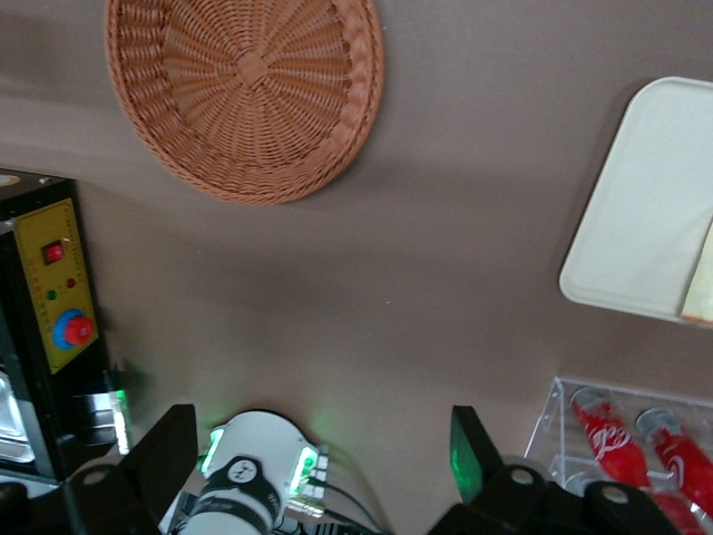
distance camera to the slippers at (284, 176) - Not in view
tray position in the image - (635, 211)
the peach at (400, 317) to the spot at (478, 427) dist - No peach in view
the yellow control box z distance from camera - 0.591 metres
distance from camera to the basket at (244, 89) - 0.494 metres
